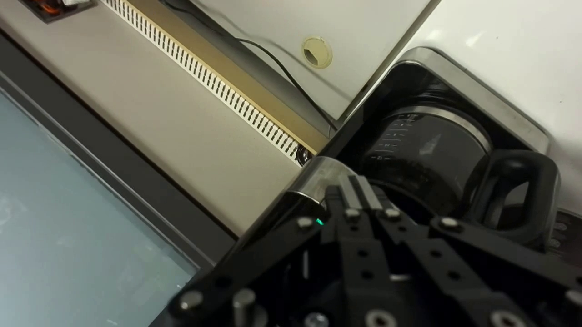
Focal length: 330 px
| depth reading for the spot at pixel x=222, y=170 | 64.2 cm |
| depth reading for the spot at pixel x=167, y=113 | 67.0 cm |
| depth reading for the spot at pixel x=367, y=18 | 62.1 cm |
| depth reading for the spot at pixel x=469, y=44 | 38.4 cm |
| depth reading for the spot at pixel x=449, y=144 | 34.6 cm |
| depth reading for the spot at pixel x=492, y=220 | 33.3 cm |
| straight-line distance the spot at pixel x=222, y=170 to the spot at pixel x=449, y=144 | 42.1 cm |
